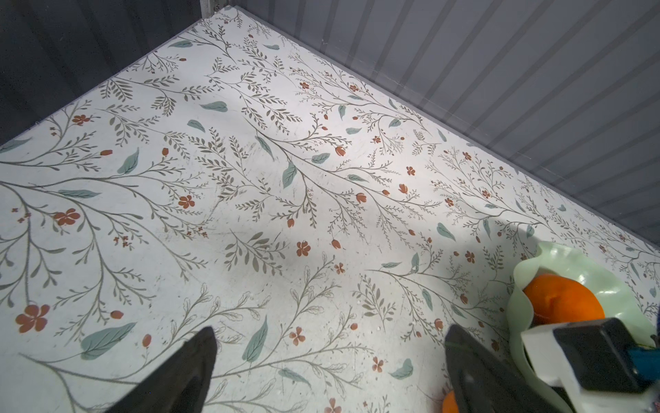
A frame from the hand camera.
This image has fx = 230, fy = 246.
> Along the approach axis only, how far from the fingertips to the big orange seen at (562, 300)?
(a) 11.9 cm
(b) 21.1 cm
(a) 11.9 cm
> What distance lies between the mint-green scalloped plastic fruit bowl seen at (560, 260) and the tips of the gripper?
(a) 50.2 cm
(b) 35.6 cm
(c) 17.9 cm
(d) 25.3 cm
(b) 35.6 cm
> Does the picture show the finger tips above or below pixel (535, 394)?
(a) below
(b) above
(b) above
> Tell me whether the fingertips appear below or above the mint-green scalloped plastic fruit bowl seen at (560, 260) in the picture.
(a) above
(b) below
(b) below
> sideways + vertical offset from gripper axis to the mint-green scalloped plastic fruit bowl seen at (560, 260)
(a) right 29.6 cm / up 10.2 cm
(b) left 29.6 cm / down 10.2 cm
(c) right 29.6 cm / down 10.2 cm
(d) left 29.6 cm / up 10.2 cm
(c) right 29.6 cm / down 10.2 cm
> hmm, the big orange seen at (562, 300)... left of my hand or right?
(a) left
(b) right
(b) right
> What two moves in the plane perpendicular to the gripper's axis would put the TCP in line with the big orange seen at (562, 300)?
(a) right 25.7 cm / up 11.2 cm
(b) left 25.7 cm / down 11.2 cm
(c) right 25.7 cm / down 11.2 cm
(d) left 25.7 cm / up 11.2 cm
(c) right 25.7 cm / down 11.2 cm
